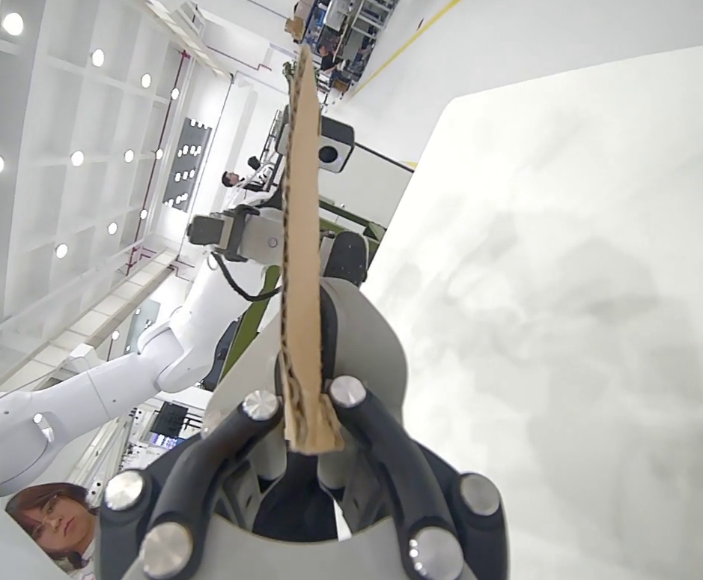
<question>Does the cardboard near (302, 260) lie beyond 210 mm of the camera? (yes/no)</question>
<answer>No.</answer>
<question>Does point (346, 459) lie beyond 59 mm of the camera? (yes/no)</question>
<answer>Yes.</answer>
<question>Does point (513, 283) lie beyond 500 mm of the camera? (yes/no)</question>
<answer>No.</answer>
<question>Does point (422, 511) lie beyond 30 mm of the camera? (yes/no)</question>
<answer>Yes.</answer>
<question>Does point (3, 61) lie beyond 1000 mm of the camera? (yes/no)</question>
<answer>Yes.</answer>
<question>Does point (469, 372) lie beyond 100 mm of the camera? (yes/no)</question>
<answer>Yes.</answer>
